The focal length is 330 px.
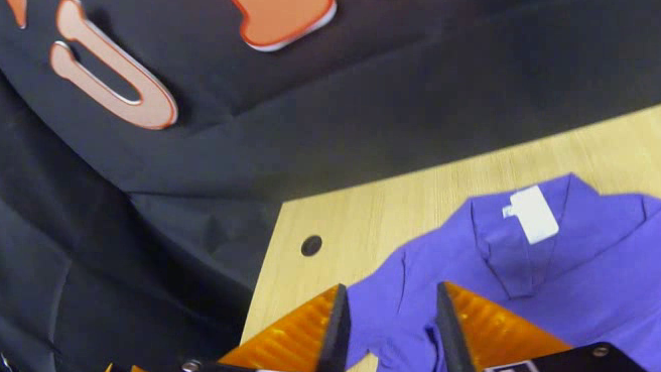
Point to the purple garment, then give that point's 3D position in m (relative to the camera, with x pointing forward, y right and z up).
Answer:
(588,288), at (0.275, 0.295, -0.151)

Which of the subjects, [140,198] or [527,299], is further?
[140,198]

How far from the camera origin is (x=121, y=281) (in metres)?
0.800

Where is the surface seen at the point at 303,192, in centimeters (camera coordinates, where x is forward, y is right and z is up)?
(71.4, -5.9, -1.6)

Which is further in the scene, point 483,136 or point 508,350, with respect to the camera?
point 483,136

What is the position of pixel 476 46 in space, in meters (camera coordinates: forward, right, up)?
(0.294, 0.154, 0.170)

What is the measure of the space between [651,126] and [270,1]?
1.984 ft

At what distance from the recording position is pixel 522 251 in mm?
373

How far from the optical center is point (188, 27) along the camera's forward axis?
0.310 metres

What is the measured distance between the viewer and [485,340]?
89 mm

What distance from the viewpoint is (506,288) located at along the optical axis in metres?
0.353

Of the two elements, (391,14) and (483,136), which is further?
(483,136)

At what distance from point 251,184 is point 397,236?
0.347 metres

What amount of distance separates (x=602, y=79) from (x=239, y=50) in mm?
472

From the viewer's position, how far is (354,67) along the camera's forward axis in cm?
34.7

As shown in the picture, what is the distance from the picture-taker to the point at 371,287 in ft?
1.604

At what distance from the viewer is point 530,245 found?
372 mm

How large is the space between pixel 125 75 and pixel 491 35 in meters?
0.500
